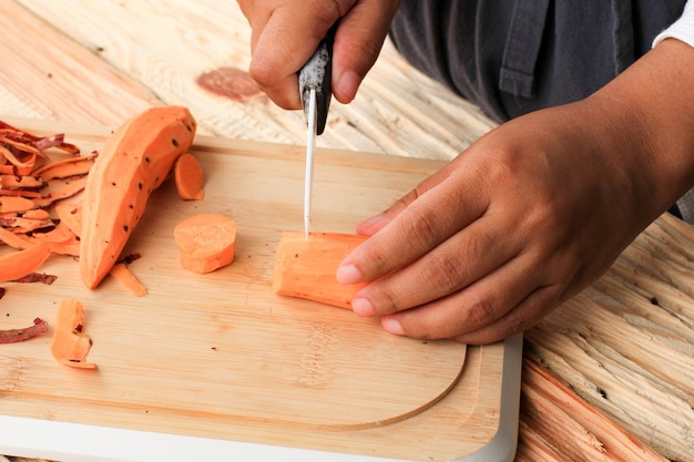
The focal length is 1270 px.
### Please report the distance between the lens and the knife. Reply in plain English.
Roughly 791 mm from the viewpoint.

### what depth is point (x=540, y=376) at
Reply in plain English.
Looks like 812 mm.

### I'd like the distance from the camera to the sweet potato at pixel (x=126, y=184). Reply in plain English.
865 mm or so.

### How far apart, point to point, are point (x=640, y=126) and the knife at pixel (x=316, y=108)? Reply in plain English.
Just about 204 mm.

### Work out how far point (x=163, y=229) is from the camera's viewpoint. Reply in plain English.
884 mm from the camera.

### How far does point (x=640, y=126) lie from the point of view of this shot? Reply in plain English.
Around 800 mm.

